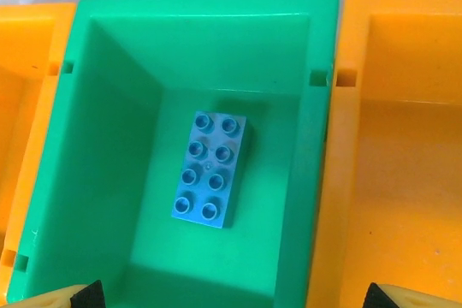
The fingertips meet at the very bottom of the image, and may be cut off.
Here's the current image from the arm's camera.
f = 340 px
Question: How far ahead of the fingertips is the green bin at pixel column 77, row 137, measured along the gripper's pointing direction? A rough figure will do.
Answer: About 81mm.

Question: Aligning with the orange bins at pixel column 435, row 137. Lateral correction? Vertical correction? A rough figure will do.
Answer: 110mm right, 13mm up.

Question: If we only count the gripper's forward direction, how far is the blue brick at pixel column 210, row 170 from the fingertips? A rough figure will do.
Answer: About 101mm.

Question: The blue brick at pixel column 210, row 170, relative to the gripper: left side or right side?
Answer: Left.

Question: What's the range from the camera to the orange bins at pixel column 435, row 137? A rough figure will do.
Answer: About 178mm.

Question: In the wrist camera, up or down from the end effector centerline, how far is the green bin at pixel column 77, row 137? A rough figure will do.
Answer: 20mm up.

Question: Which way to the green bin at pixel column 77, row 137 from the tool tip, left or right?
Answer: Left.

